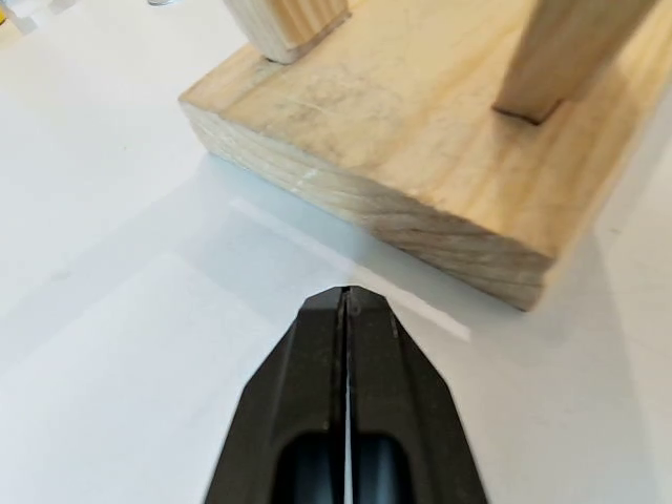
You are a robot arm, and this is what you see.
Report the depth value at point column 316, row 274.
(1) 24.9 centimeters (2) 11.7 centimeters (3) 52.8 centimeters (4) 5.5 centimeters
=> 2
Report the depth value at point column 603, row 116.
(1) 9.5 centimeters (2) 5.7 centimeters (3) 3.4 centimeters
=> 1
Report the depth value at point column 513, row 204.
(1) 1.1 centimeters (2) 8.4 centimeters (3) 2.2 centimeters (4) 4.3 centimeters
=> 2
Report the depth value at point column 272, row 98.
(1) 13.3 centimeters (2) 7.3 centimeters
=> 1
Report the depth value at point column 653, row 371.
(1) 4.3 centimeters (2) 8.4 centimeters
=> 2
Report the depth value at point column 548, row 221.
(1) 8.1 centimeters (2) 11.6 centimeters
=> 1
